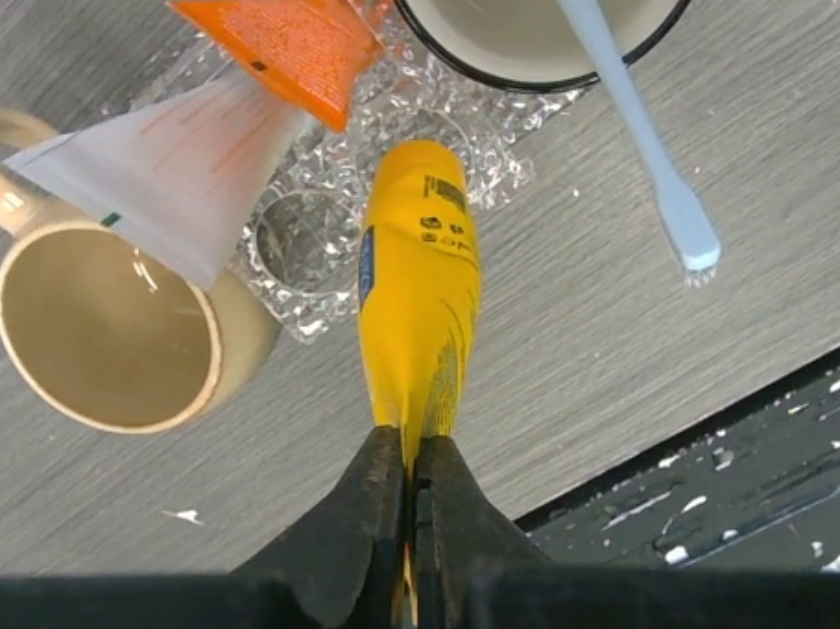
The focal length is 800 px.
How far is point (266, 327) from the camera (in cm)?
30.2
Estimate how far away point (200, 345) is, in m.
0.342
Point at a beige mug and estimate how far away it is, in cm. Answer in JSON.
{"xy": [109, 323], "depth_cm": 33.9}
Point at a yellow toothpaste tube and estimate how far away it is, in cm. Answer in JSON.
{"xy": [418, 294], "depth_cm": 17.5}
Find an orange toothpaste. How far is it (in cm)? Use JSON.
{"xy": [287, 48], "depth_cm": 19.1}
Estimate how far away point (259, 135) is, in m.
0.223
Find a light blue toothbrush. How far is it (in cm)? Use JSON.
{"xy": [617, 83], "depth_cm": 21.0}
